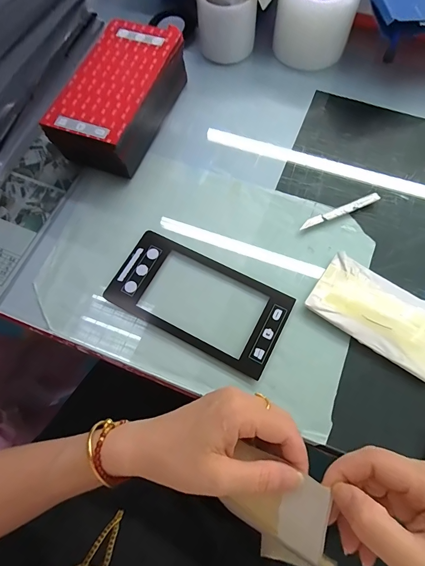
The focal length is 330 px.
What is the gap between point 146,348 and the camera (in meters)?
0.375

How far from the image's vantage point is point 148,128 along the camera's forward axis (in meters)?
0.445

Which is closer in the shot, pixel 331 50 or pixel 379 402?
pixel 379 402

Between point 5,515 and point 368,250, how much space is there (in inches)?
17.34

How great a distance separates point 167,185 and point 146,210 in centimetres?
4.7

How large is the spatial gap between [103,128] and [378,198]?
1.116ft

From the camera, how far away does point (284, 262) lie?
39.6 centimetres

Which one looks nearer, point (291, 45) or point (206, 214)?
point (206, 214)

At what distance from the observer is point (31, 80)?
45.9 centimetres

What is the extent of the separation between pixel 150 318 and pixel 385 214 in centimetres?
31.6

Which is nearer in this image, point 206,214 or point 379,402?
point 379,402

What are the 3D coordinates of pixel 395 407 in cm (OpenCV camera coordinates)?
(18.5, 12.5, 33.6)

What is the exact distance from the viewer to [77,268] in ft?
1.318

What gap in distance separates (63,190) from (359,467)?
1.465ft

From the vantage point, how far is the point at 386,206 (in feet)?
1.380

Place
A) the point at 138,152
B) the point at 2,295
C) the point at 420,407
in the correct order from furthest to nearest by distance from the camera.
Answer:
the point at 138,152 → the point at 2,295 → the point at 420,407

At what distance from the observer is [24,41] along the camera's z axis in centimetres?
43.0

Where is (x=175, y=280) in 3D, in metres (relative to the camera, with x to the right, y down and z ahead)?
(-0.043, -0.002, 0.387)

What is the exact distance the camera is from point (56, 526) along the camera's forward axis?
37.2 cm

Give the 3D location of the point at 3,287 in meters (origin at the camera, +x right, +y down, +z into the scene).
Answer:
(-0.248, 0.005, 0.396)

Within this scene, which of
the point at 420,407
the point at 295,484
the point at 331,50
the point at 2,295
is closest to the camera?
the point at 295,484

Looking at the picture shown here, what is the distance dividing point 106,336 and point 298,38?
1.700 ft

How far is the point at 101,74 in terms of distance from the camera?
0.422m
